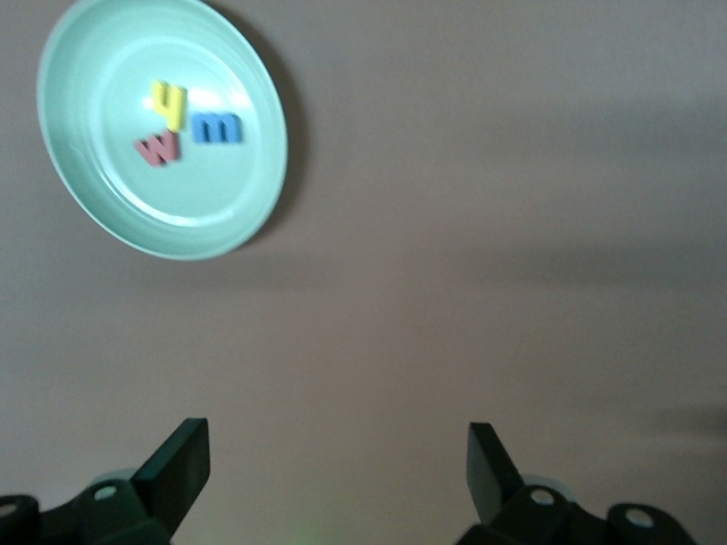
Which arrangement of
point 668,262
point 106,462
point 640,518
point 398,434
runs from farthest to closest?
point 106,462
point 398,434
point 668,262
point 640,518

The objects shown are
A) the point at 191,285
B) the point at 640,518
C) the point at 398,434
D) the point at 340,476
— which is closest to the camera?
the point at 640,518

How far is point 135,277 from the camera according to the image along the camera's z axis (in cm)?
41.6

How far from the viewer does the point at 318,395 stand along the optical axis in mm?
441

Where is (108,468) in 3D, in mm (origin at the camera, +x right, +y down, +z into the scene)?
(-307, 227, 517)

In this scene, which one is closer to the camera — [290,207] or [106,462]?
[290,207]

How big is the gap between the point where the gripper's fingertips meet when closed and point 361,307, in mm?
237

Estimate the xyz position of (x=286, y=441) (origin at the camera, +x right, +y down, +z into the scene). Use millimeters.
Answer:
(-86, 175, 468)

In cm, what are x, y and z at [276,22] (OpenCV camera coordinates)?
(-6.6, -18.7, 32.0)

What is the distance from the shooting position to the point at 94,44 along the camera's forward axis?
33.0cm

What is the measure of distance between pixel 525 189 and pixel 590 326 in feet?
0.45

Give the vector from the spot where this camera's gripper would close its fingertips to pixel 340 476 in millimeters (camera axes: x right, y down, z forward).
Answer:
(-19, 154, 313)

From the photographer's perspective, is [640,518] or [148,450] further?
[148,450]

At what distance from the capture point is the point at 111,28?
0.32 metres

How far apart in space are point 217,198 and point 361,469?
31.5 cm

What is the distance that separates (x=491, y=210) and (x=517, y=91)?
89mm

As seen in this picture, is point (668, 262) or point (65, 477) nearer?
point (668, 262)

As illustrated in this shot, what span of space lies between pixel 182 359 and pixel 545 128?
39.3 cm

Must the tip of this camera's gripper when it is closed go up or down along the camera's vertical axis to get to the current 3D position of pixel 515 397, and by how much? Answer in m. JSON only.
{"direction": "down", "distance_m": 0.052}

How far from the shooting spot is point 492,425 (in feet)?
1.41

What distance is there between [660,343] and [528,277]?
0.13 metres

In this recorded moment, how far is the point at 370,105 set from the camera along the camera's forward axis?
33.4 cm

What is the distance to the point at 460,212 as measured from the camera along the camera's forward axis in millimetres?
356

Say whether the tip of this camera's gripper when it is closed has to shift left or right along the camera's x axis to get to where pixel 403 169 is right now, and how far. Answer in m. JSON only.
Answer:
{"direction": "right", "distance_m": 0.039}

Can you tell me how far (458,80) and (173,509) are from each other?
0.31 m

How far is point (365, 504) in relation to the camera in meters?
0.49

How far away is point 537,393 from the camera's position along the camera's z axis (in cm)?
41.0
